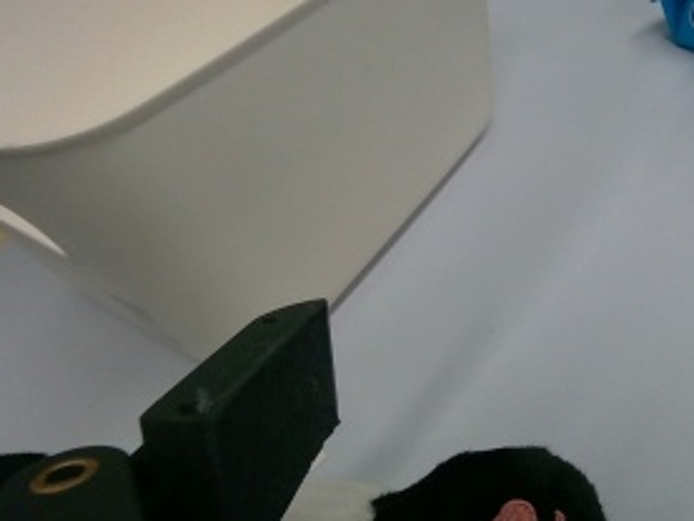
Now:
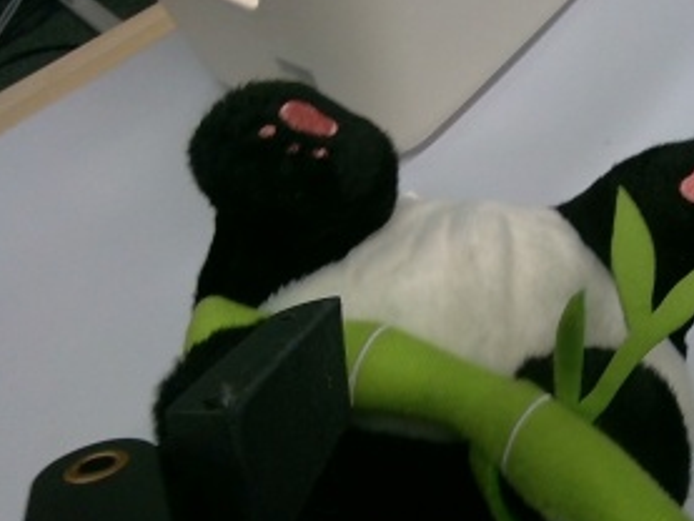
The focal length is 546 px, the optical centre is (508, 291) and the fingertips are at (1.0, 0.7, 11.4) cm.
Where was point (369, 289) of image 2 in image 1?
out of view
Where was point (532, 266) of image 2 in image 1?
out of view
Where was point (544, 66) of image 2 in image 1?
[430, 238]
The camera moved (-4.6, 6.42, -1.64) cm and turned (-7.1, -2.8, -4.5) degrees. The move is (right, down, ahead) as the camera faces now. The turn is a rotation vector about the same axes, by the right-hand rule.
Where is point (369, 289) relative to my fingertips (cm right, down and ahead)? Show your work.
Match in image 1: out of view, so can't triangulate
Estimated depth ~ 13.6 cm
Right of the camera = (x - centre x) * depth / focal length = (369 - 508) * 13.6 / 546 = -3.5 cm
Down from the camera = (y - centre y) * depth / focal length = (289 - 291) * 13.6 / 546 = 0.0 cm
Offset = (right, down, depth) - fingertips = (-3.5, 0.0, 13.6) - (1.0, 0.7, 11.4) = (-4.5, -0.7, 2.2) cm
Would the fingertips close on that exact spot? no
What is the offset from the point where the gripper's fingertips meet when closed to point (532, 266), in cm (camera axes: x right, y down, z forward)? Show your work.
Match in image 1: out of view, so can't triangulate
Estimated depth ~ 13.8 cm
Right of the camera = (x - centre x) * depth / focal length = (532 - 508) * 13.8 / 546 = 0.6 cm
Down from the camera = (y - centre y) * depth / focal length = (266 - 291) * 13.8 / 546 = -0.6 cm
Offset = (right, down, depth) - fingertips = (0.6, -0.6, 13.8) - (1.0, 0.7, 11.4) = (-0.4, -1.3, 2.4) cm
Would the fingertips close on that exact spot? no
